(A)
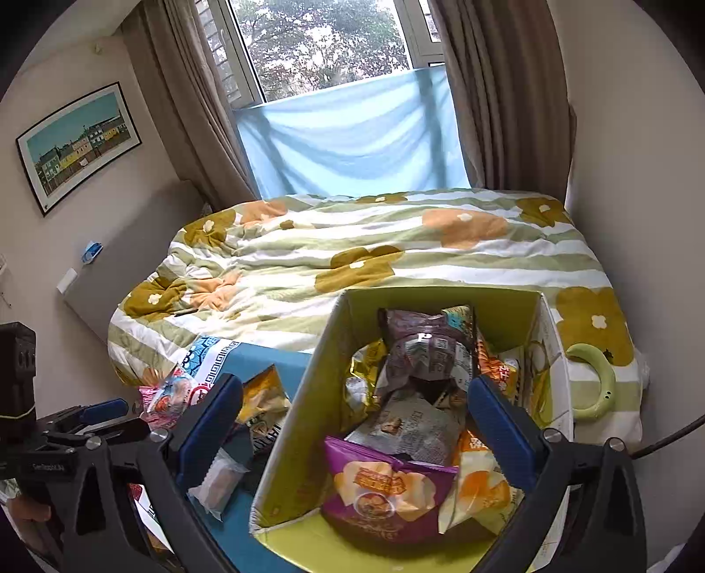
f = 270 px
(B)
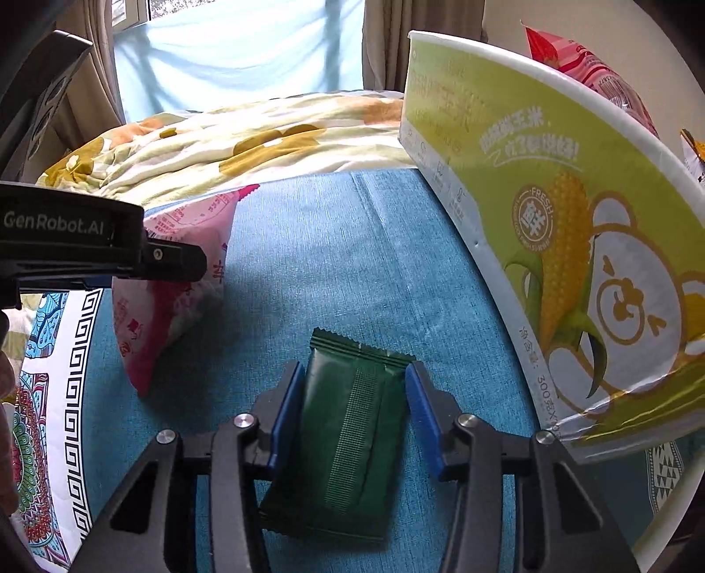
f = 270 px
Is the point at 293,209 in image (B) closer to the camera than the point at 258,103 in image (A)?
yes

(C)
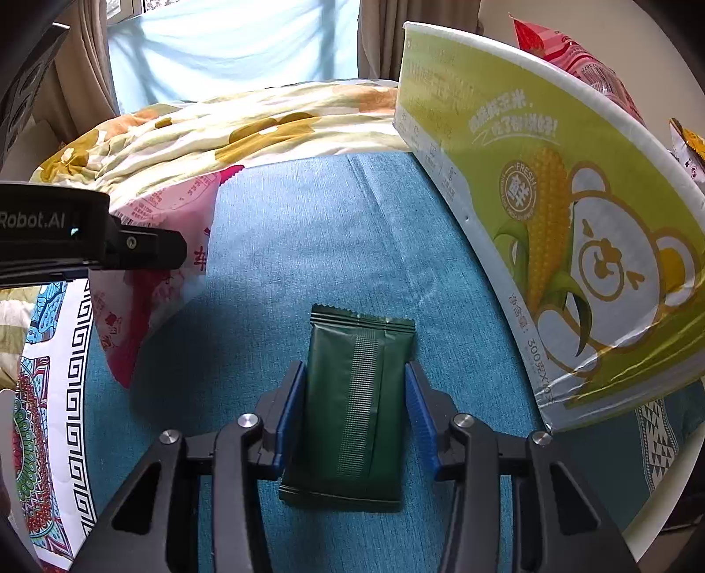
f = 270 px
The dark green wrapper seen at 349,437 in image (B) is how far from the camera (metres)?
~0.104 m

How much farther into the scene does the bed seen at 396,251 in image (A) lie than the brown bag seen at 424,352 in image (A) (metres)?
~0.601 m

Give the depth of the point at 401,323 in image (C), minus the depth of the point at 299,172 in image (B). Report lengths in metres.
-0.346 m

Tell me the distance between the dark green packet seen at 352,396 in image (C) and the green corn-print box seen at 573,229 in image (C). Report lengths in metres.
~0.117 m

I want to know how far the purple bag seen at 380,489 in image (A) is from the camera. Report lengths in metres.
~0.189 m

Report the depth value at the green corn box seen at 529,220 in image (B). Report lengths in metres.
~0.099 m

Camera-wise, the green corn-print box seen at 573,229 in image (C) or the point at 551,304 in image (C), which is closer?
the green corn-print box seen at 573,229 in image (C)

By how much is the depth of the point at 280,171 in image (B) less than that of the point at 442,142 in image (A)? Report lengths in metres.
0.647 m

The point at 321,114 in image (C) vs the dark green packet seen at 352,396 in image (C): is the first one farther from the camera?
yes

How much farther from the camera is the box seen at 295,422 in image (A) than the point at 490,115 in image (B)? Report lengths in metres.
0.125 m

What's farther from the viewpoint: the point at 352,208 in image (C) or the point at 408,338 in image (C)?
the point at 352,208 in image (C)

